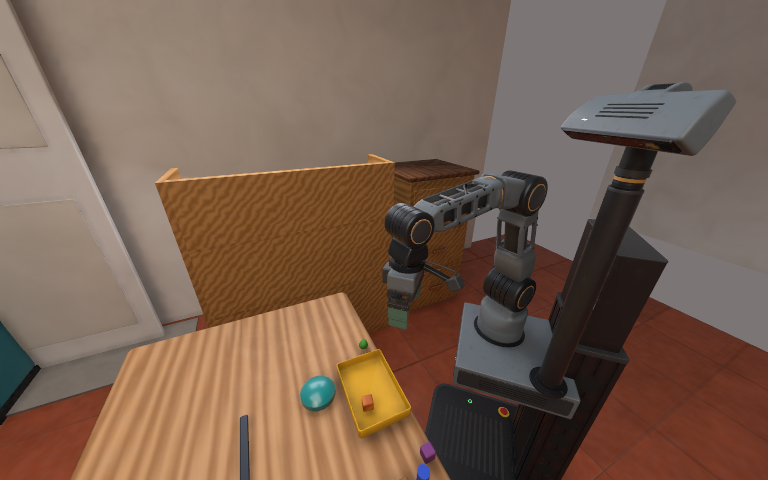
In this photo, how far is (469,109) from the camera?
2.55 metres

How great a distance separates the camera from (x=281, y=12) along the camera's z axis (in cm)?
169.6

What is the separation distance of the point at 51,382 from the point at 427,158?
10.102 ft

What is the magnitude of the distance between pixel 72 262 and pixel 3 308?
0.43 meters

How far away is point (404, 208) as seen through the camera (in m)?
0.49

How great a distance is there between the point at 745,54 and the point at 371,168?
13.311 ft

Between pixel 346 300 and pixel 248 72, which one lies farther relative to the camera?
pixel 248 72

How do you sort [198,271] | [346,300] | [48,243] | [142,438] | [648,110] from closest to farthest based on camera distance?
[648,110]
[142,438]
[346,300]
[198,271]
[48,243]

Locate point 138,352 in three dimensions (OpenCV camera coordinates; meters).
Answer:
(-0.843, 0.386, 0.937)

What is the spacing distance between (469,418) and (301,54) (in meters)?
2.34

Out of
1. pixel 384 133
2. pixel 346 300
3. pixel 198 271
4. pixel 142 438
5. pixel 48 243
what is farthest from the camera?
pixel 384 133

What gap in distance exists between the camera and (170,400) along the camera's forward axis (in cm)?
78.5

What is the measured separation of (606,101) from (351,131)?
191.0cm

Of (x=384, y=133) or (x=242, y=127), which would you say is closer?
(x=242, y=127)

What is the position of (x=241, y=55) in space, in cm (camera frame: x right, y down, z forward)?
(-88.6, -114.7, 169.6)

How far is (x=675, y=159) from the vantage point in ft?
10.69

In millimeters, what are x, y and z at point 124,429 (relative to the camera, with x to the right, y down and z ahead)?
(-680, 496, 715)

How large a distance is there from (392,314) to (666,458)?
1.84 metres

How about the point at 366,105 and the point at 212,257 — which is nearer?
the point at 212,257

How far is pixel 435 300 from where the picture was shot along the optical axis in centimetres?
236.0

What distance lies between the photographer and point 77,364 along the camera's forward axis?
178.8cm

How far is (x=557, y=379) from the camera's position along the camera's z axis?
0.69m

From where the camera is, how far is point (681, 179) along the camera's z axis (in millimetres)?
3244
